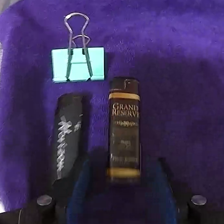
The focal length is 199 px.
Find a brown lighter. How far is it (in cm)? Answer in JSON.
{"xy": [124, 120], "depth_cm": 13.8}
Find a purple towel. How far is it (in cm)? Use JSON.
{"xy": [189, 81], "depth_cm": 17.0}
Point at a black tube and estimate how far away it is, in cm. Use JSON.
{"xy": [68, 136], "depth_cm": 12.9}
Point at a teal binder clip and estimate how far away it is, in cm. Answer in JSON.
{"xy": [78, 65], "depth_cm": 15.2}
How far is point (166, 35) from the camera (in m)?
0.190
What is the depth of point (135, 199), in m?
0.126
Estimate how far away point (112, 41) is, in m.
0.180
